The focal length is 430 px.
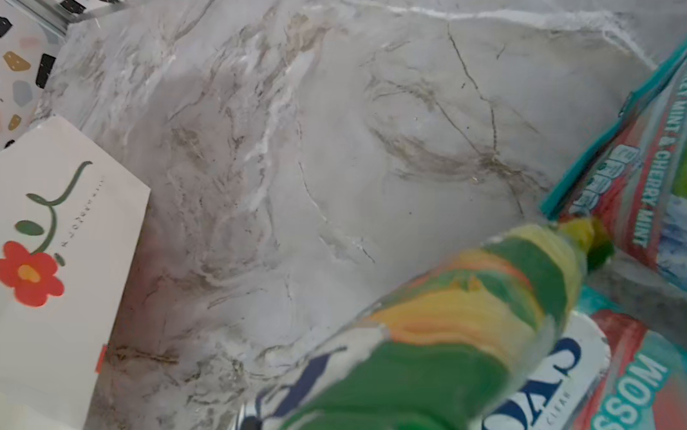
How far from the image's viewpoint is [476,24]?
0.316 metres

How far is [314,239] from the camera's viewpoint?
31.7 cm

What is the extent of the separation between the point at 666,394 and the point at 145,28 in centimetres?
57.0

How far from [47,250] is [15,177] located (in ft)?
0.191

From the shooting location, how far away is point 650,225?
0.215m

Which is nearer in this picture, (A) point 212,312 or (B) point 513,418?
(B) point 513,418

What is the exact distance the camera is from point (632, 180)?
221 mm

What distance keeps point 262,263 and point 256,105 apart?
0.140m

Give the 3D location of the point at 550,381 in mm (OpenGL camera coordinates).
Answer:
(85, -66, -208)

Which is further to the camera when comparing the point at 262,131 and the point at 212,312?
the point at 262,131

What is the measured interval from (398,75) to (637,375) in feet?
0.711

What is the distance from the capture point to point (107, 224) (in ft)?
0.978

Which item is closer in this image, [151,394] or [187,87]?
[151,394]

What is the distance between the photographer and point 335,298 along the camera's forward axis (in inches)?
11.66

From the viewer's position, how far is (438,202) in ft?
0.945

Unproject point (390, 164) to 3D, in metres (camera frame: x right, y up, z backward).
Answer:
(0.030, 0.033, -0.310)

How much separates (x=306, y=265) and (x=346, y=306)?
0.136 ft

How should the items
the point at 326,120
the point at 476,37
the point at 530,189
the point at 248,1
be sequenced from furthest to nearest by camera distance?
the point at 248,1, the point at 326,120, the point at 476,37, the point at 530,189

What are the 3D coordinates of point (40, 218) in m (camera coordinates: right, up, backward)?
(-0.192, -0.002, -0.244)

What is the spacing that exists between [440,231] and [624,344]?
0.103 metres

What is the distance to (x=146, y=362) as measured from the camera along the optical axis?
0.346 m

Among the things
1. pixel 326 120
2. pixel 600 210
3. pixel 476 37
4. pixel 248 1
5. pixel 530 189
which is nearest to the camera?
pixel 600 210

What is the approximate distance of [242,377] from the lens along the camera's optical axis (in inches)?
12.07
